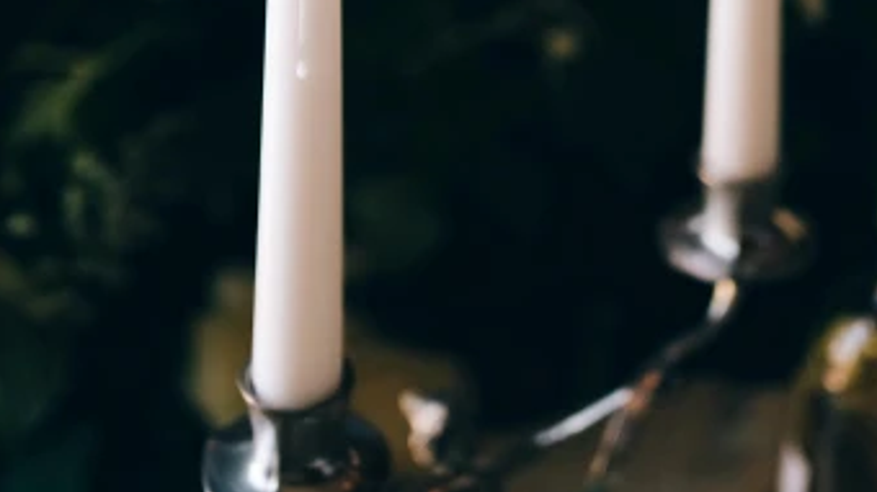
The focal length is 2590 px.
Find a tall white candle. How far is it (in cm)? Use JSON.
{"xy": [305, 34], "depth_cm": 68.3}
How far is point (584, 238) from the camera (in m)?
1.177
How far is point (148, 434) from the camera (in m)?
1.085
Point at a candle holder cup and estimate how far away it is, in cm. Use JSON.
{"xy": [297, 464], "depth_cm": 71.0}
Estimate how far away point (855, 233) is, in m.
1.232
